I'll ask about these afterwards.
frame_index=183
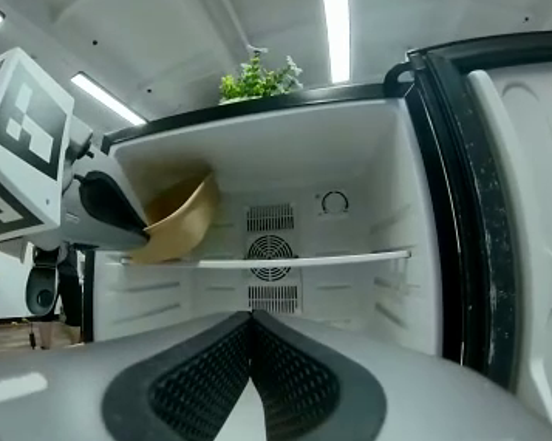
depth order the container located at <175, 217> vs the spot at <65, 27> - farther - The spot at <65, 27>.
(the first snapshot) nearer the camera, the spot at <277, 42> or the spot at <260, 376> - The spot at <260, 376>.
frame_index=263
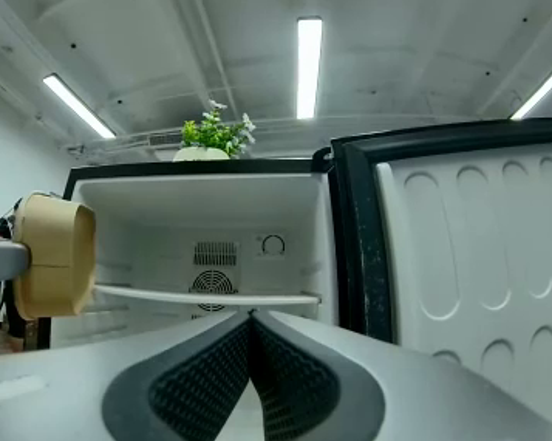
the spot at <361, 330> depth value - 20 cm.
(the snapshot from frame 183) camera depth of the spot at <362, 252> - 39 cm.
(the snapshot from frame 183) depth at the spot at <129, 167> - 29 cm.
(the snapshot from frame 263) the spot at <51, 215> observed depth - 13 cm.
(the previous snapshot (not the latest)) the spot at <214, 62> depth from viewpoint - 259 cm.
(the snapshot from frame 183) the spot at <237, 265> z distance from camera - 26 cm.
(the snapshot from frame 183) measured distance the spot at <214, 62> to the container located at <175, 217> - 320 cm.
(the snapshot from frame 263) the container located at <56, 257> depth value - 13 cm.
